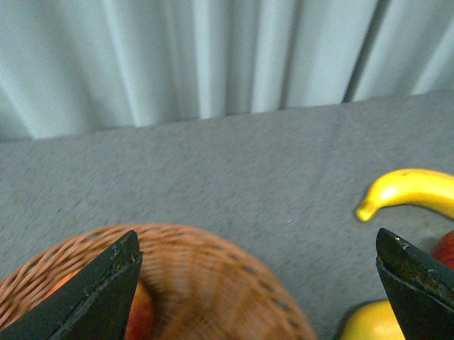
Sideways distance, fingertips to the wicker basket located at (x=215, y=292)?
left 1.7 centimetres
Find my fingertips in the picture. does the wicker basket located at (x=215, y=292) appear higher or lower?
lower
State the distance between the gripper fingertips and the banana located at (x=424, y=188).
29.7 centimetres
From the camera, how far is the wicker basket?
21.4 centimetres
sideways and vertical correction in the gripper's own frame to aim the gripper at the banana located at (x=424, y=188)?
right 21.1 centimetres / down 9.9 centimetres
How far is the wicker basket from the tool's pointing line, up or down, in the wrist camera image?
down 11.6 centimetres
